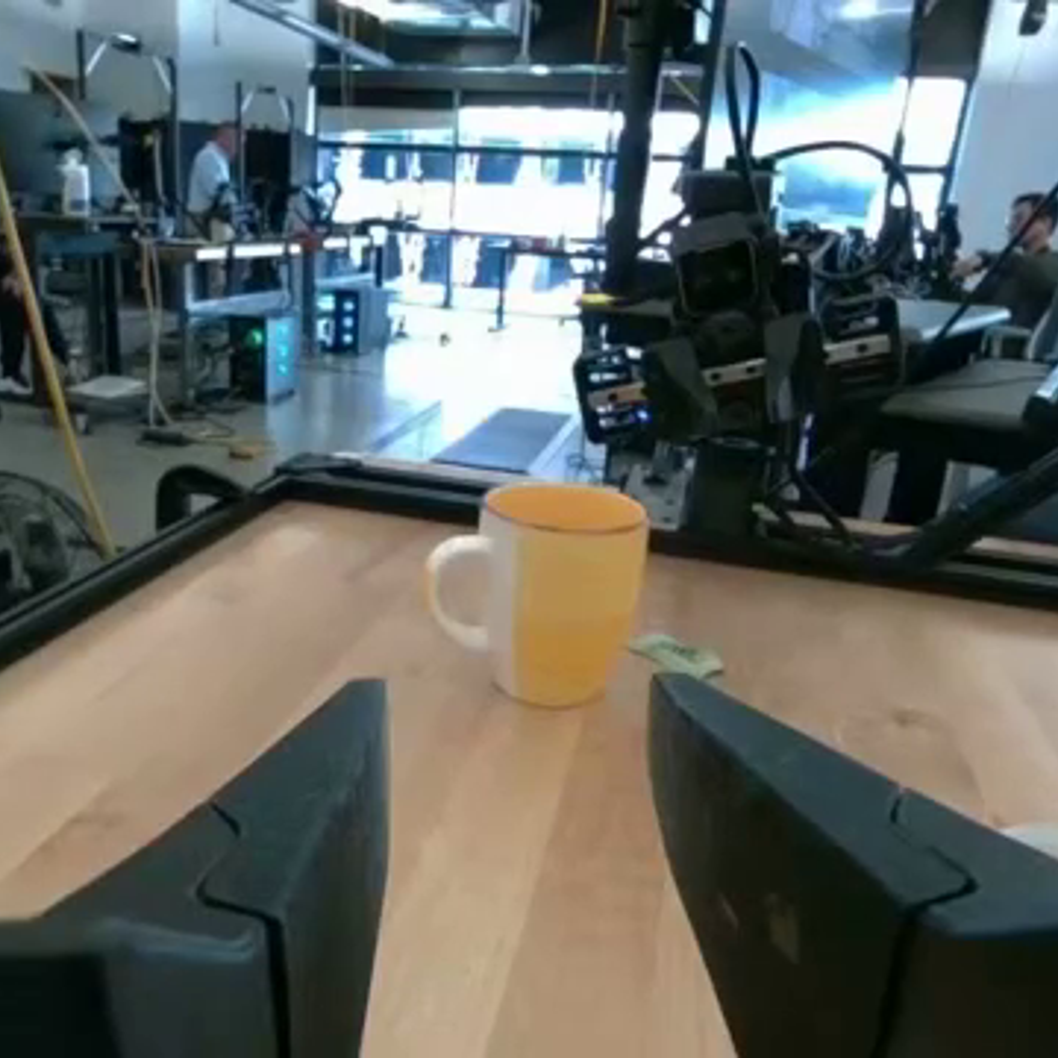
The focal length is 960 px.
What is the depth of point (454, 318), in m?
5.268
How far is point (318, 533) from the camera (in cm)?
74.2
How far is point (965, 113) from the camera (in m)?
3.992
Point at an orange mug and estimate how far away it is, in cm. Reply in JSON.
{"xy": [556, 545], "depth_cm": 46.0}
